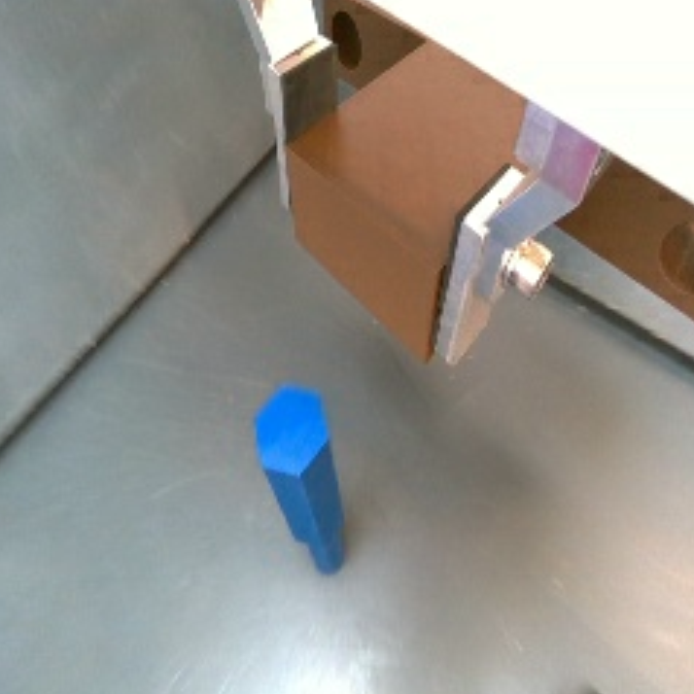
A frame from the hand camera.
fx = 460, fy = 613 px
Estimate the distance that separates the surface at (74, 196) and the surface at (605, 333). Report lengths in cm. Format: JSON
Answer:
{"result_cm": 30.8}
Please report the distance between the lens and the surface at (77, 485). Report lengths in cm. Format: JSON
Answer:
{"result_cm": 23.9}
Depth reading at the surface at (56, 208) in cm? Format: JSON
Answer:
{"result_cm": 25.7}
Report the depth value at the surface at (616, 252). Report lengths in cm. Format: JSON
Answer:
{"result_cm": 16.5}
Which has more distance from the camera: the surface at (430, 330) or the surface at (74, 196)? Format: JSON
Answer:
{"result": "surface at (74, 196)"}
